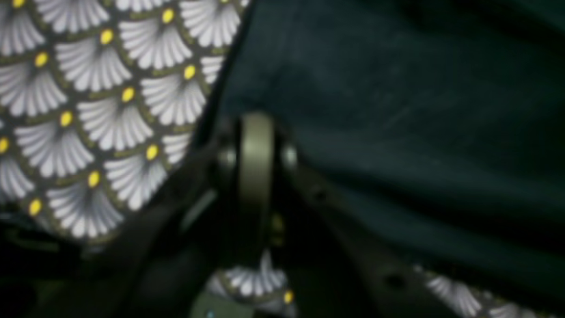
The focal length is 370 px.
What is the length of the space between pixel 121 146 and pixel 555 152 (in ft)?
0.707

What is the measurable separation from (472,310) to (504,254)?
0.104ft

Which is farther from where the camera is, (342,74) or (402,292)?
(342,74)

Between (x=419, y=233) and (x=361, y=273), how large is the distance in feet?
0.429

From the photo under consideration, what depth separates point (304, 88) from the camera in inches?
6.86

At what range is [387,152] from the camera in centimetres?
18.2

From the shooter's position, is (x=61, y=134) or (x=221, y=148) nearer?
(x=221, y=148)

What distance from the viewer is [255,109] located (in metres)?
0.168

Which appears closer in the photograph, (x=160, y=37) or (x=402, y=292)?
(x=402, y=292)

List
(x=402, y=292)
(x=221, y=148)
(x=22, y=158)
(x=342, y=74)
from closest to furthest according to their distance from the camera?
(x=402, y=292), (x=221, y=148), (x=22, y=158), (x=342, y=74)

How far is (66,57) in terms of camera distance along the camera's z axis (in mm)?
147

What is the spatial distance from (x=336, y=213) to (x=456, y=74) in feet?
0.476

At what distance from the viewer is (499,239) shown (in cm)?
19.3

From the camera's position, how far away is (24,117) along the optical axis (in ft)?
0.465

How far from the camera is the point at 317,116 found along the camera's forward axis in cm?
17.5

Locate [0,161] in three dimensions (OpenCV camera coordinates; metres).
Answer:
(-0.113, 0.001, 0.138)

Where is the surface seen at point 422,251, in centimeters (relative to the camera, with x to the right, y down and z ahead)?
(6.6, 4.4, 18.3)

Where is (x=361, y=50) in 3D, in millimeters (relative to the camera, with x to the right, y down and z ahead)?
(37, -52, 181)

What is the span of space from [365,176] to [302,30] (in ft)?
0.242

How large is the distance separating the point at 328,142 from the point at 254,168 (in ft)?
0.263

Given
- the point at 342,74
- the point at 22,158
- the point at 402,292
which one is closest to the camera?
the point at 402,292

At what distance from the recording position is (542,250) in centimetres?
19.8

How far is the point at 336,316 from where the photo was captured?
72mm
